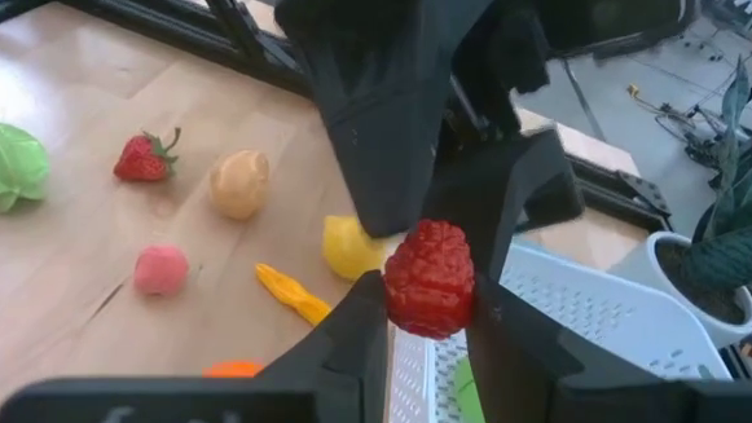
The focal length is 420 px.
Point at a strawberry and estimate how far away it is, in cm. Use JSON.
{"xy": [146, 162], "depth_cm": 30.1}
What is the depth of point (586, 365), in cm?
6.1
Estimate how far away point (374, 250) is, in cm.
29.8
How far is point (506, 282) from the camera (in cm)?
28.7
